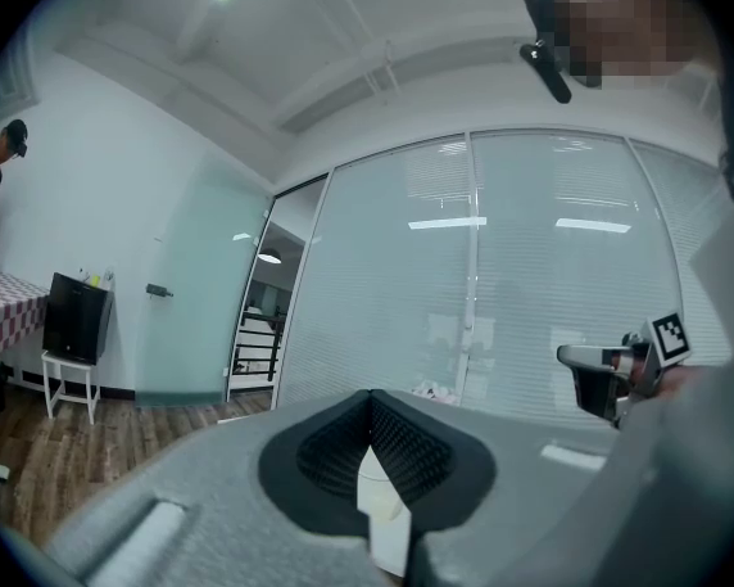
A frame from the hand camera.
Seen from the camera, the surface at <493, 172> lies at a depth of 82.9 cm.
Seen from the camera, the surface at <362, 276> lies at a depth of 107.8 cm.
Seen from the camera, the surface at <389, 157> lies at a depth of 123.7 cm.
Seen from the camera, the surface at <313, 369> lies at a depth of 109.3 cm.
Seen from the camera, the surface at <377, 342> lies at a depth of 93.2 cm.
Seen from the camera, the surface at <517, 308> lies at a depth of 65.2 cm.
